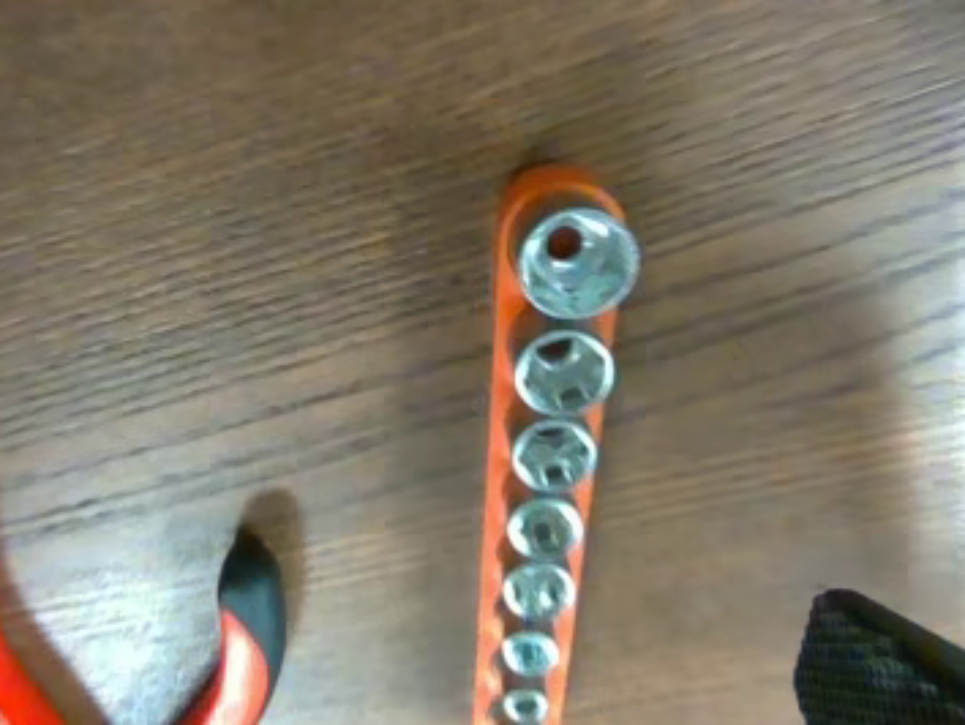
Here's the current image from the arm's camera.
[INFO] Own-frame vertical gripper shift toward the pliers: Down
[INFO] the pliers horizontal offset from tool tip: Left: 7.7 centimetres
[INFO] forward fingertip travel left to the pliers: 5.5 centimetres
